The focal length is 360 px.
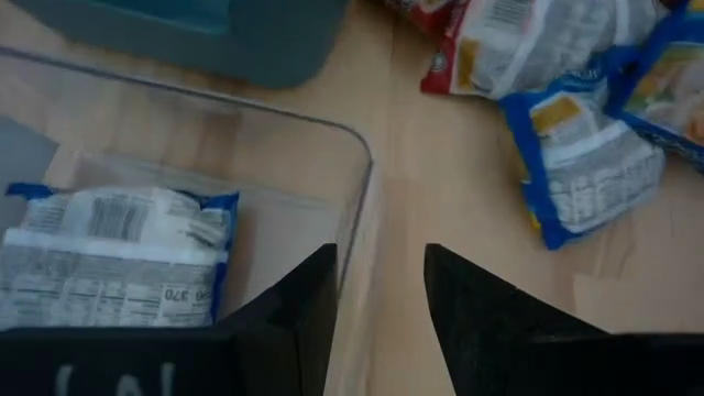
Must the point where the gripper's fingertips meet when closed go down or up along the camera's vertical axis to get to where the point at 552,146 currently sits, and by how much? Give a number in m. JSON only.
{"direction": "up", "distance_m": 0.052}

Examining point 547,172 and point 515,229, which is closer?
point 547,172

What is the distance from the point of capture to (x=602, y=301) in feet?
0.80

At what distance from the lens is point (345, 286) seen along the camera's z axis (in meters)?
0.24

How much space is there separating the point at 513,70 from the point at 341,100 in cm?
12.2

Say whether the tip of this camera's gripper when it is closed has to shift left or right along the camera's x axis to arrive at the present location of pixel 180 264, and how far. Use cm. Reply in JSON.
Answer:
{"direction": "left", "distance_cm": 10.8}

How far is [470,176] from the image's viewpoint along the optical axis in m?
0.26

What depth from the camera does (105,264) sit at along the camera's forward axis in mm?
199

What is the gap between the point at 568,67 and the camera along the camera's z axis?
23.3cm

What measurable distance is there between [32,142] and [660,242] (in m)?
0.46

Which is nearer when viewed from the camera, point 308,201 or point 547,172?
point 547,172

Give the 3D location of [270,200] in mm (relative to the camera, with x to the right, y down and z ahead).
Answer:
(-60, -1, 252)

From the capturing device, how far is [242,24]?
0.20 m

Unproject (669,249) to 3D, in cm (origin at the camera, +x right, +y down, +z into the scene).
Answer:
(22.6, 3.4, 25.3)

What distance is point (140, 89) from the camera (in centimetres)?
27.0

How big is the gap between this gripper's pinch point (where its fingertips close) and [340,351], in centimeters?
14.4

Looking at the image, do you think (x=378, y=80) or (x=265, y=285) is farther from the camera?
(x=378, y=80)

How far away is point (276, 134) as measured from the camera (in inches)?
10.42

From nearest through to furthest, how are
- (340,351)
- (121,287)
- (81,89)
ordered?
(121,287)
(340,351)
(81,89)

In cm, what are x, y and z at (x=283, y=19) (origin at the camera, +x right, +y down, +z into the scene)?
(-4.1, -10.4, 20.1)

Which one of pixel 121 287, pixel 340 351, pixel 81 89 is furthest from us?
pixel 81 89

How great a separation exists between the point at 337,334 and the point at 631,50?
0.922 ft

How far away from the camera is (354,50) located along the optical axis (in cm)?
28.5

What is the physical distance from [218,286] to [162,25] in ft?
0.53

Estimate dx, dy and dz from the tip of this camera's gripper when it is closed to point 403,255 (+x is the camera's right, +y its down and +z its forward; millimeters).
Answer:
(23, 18, 136)

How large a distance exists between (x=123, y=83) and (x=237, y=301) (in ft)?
0.62

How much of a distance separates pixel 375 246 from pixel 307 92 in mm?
129
